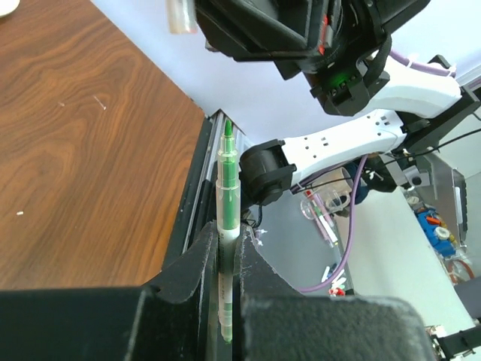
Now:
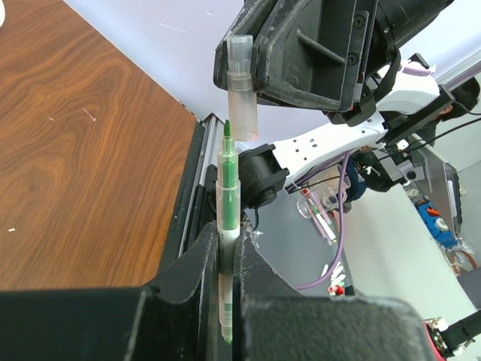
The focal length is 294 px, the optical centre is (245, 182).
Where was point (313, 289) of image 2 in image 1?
[316, 292]
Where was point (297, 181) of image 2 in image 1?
[303, 181]
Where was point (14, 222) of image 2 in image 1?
[23, 205]
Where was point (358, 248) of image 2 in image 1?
[356, 253]
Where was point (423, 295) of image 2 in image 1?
[419, 303]
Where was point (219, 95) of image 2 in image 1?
[227, 92]
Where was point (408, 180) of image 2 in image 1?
[413, 185]
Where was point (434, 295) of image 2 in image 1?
[430, 303]
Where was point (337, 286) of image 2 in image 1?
[338, 289]
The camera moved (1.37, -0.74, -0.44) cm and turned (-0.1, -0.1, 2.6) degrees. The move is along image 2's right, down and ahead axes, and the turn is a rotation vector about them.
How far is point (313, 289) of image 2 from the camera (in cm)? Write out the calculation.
Match in image 1: (316, 292)
Lens distortion: small
Corrected for the turn = (316, 292) rotated by (0.1, 0.1, -2.6) degrees = (321, 288)
Shift in x = 321 - 313 = 8 px, too small to triangulate
Depth by eye ≈ 65.7 cm
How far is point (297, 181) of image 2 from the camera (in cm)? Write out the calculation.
Match in image 1: (303, 181)
Lens distortion: small
Corrected for the turn = (303, 181) rotated by (0.1, 0.1, -2.6) degrees = (303, 178)
Shift in x = 303 - 297 = 6 px, too small to triangulate
Depth by eye ≈ 82.0 cm
